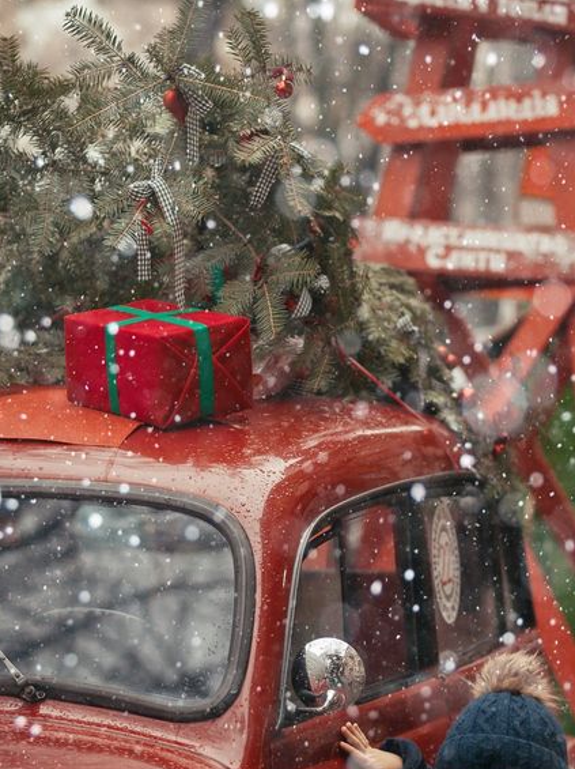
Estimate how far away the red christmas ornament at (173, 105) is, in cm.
372.0
